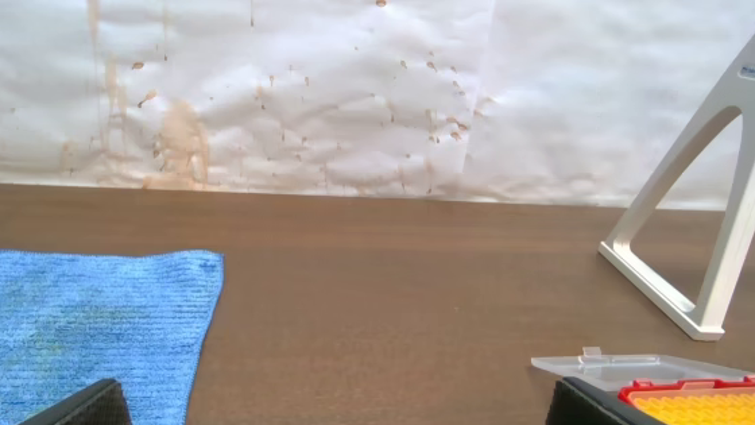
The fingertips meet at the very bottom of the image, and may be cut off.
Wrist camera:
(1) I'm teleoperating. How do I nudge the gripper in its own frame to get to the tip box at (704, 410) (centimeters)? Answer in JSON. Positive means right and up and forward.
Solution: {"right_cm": 21.6, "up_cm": -12.9, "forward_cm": 13.0}
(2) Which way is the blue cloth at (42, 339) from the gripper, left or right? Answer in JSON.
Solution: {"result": "left"}
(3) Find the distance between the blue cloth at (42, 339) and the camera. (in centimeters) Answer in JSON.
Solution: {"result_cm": 32.1}
